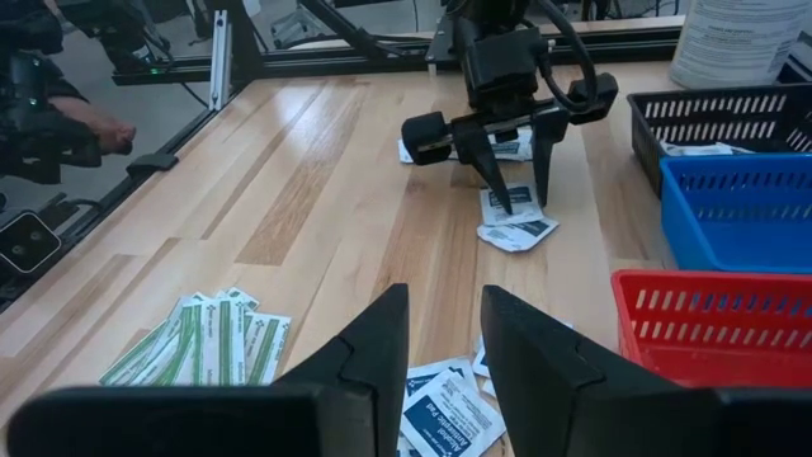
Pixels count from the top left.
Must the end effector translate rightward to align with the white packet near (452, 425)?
Yes
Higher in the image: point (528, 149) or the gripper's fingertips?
In the image, point (528, 149) appears higher than the gripper's fingertips.
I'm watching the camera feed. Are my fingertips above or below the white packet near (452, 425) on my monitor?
The fingertips appear above the white packet near (452, 425) in the photo.
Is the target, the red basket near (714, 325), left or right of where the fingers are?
Right, that's it.
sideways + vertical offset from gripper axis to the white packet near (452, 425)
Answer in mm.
The gripper should go 15 millimeters to the right and 130 millimeters down.
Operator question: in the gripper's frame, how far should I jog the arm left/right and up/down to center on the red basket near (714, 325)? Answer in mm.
Aligning the claw with the red basket near (714, 325) in the gripper frame takes 167 millimeters to the right and 79 millimeters down.
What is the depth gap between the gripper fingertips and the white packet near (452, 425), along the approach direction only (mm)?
Around 82 millimeters to go.
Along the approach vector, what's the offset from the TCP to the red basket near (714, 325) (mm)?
Close to 105 millimeters.
